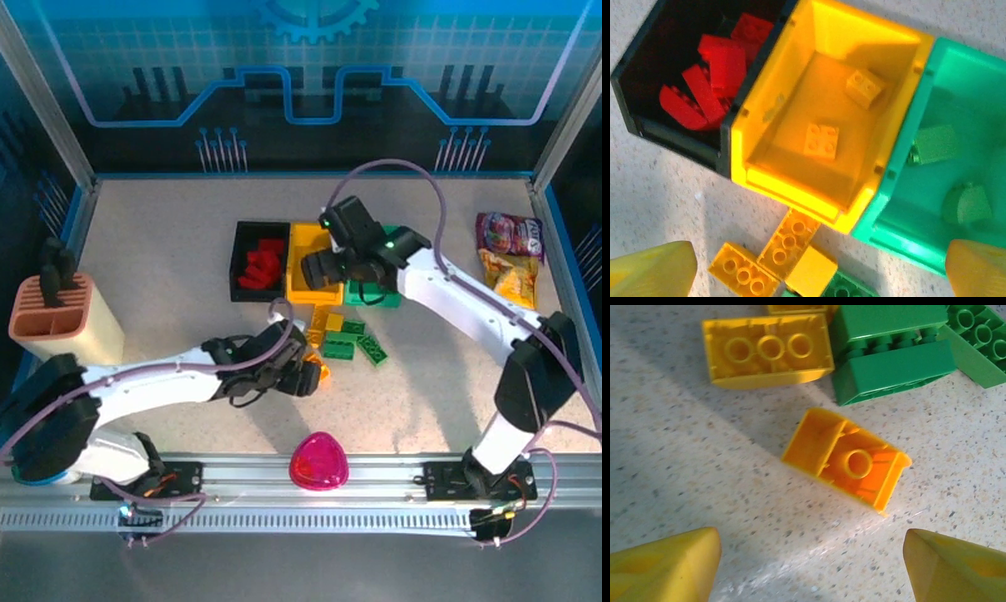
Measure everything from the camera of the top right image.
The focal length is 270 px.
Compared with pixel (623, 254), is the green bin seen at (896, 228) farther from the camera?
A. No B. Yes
A
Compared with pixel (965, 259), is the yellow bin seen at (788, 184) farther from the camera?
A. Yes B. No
A
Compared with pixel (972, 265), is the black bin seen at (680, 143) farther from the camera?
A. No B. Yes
B
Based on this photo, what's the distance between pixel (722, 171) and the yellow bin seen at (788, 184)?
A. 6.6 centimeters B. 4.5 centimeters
A
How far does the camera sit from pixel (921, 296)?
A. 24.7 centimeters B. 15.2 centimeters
A
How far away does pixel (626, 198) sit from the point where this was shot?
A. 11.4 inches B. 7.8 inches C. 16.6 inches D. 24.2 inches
A
